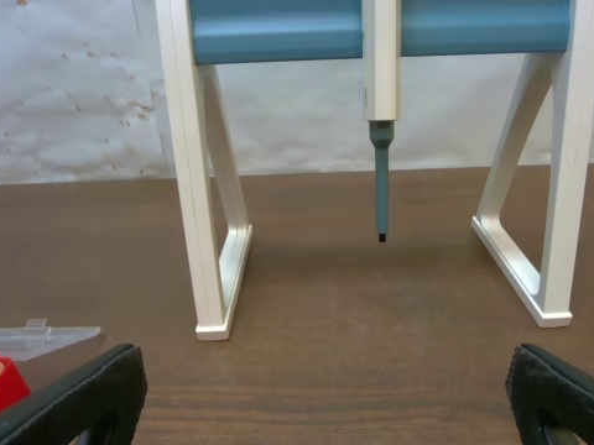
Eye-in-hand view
Input: Say whether the spot at (74, 256) is located less than 110 cm from the camera that shot this. (yes/no)
Output: yes
Input: Report the depth value at the spot at (281, 156).
Output: 62.7 cm
Input: Is the spot at (319, 52) nearer to the camera than the spot at (531, 298), or the other way round?
Output: the spot at (319, 52)
Input: In this picture, how far from the camera is the spot at (558, 319)?
Output: 31.8 cm
